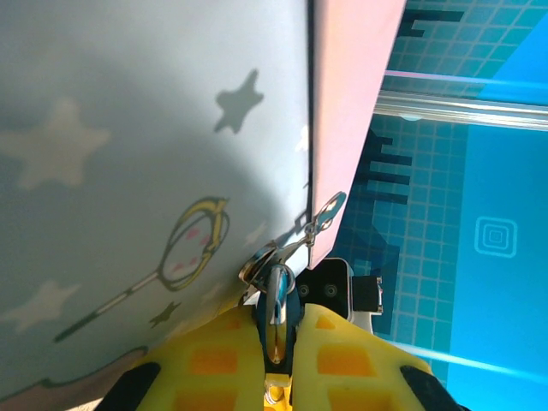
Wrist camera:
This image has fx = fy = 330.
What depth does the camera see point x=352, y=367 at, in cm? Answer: About 6.2 cm.
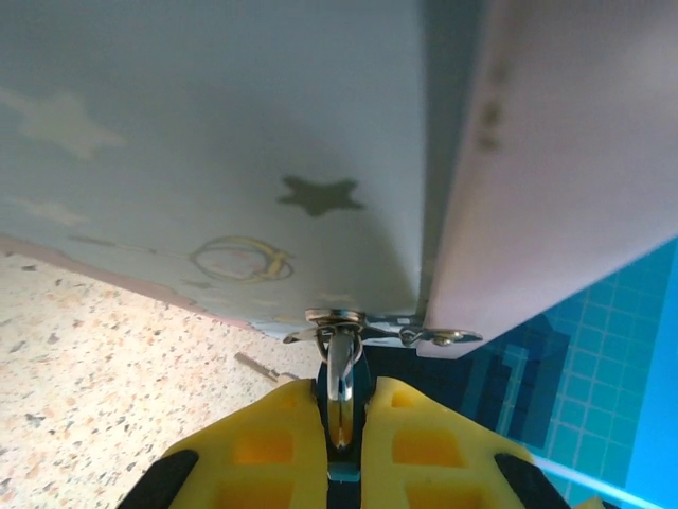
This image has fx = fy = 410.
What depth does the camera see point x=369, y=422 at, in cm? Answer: About 7.0 cm.
